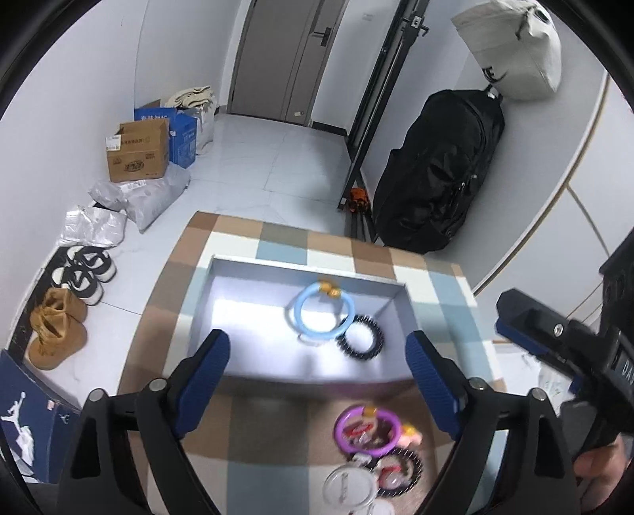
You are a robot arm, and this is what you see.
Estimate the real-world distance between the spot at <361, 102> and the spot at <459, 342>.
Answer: About 218.4 centimetres.
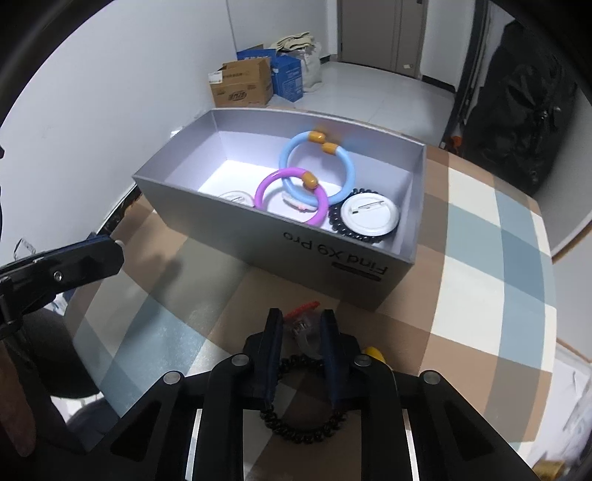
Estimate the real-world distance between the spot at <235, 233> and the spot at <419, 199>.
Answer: About 9.7 centimetres.
